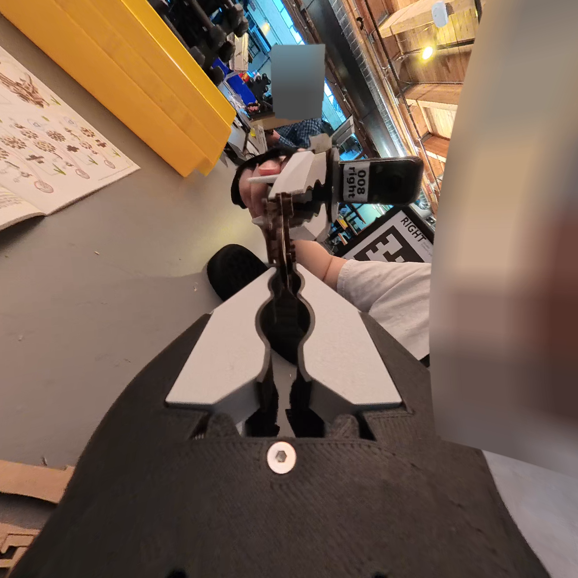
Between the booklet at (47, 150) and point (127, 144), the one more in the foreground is the booklet at (47, 150).
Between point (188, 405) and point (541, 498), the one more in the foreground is point (188, 405).
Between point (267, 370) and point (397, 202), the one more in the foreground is point (267, 370).
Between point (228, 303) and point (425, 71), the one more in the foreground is point (228, 303).
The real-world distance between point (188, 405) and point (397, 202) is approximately 10.4 in.
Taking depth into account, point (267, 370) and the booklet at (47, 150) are 10.3 in apart.
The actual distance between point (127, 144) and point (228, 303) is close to 12.5 in.
